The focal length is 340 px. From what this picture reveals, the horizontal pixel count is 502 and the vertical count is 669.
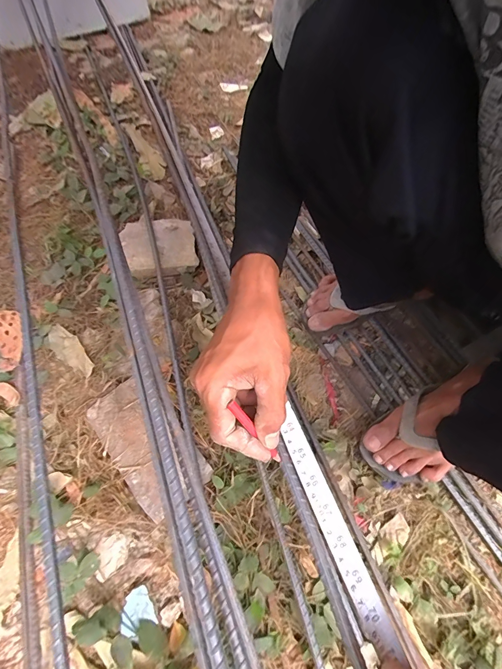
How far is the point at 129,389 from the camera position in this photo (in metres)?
0.529

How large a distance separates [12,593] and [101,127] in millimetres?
949

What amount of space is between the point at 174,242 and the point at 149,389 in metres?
0.425

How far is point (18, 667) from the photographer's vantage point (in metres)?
0.400

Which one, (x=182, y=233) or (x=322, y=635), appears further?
(x=182, y=233)

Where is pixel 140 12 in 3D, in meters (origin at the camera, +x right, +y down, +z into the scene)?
(-0.331, -0.967, 1.025)

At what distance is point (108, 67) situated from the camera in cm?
95.0

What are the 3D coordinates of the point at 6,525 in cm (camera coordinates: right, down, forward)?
(-33.9, 26.4, 47.2)

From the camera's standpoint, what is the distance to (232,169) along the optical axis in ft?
2.676

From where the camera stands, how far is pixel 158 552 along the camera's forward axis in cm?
45.3

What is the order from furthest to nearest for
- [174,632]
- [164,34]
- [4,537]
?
[164,34] > [4,537] > [174,632]

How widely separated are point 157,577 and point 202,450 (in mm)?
163

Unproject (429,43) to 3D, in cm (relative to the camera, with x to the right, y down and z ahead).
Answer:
(10.6, -17.3, 20.2)

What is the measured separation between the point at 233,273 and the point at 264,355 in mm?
92

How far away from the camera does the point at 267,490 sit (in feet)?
1.497

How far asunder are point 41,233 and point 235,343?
64.6cm

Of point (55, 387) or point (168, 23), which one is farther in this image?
point (168, 23)

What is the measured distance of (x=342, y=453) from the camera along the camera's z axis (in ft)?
1.648

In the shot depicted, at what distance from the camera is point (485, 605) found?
1.350 ft

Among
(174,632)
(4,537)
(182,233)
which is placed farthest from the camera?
(182,233)

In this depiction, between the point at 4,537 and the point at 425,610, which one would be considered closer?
the point at 425,610

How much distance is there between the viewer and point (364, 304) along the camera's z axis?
1.771 feet

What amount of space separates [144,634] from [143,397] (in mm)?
294
